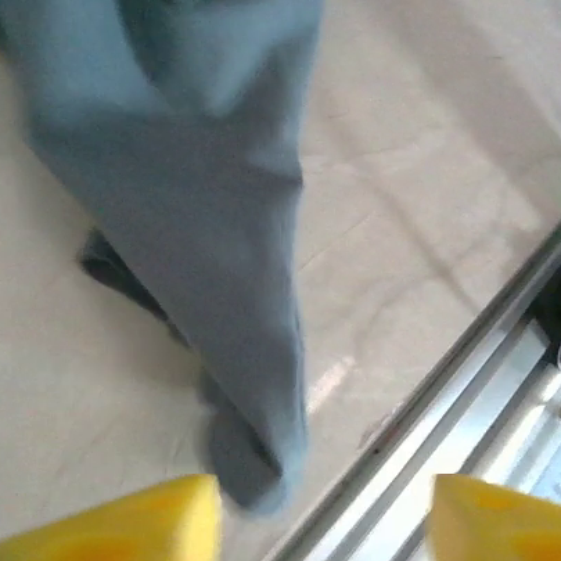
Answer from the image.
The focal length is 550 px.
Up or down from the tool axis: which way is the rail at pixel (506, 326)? down
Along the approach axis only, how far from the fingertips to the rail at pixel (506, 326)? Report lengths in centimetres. 22.4
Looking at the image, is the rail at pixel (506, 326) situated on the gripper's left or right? right
